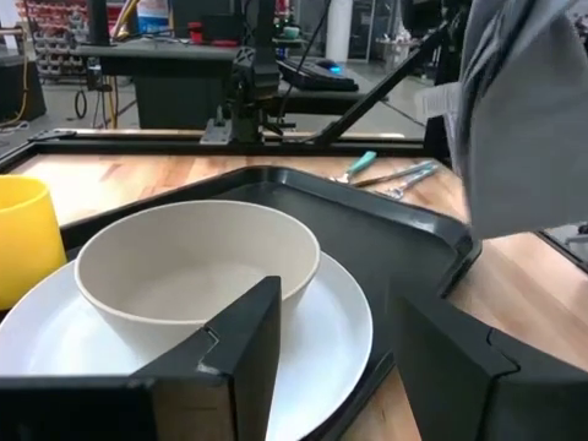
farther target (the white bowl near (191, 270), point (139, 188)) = point (139, 188)
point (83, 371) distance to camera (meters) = 0.262
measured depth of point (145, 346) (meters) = 0.234
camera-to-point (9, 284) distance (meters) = 0.305
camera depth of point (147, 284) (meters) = 0.329
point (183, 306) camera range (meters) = 0.327
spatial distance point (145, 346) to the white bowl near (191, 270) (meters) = 0.126
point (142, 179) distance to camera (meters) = 0.615
